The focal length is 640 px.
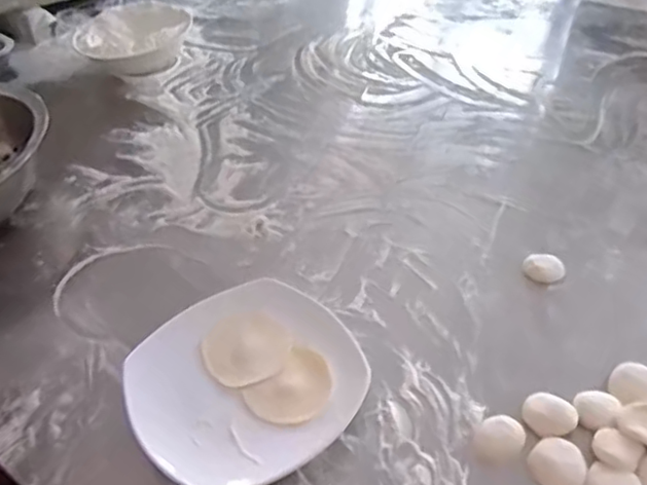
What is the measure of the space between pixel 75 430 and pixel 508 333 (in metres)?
0.365

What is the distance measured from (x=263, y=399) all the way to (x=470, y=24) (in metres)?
0.716

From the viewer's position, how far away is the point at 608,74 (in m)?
0.841

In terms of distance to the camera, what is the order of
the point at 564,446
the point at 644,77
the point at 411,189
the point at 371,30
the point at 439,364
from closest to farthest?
the point at 564,446 < the point at 439,364 < the point at 411,189 < the point at 644,77 < the point at 371,30

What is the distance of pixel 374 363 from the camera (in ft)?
1.760

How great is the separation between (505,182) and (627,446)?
0.321 meters

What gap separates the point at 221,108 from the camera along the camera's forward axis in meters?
0.856

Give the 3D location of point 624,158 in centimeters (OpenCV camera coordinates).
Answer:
(33.0, -9.3, 70.5)

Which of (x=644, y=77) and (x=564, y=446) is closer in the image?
(x=564, y=446)

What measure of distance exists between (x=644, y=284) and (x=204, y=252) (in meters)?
0.415

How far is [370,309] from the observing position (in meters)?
0.579

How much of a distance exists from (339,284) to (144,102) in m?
0.448

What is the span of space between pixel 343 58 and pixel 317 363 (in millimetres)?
545

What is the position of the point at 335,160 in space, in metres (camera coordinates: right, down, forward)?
(0.014, -0.097, 0.749)

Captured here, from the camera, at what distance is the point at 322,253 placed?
2.095ft

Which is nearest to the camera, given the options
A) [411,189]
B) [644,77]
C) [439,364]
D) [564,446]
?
[564,446]

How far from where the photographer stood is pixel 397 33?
969mm

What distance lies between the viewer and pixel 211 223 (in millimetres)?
684

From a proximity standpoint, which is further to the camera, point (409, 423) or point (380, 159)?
point (380, 159)

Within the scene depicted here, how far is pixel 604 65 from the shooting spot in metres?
0.859

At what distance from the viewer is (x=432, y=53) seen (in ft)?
3.024

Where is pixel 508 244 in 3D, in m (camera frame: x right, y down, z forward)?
(0.178, 0.001, 0.622)

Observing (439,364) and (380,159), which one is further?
(380,159)
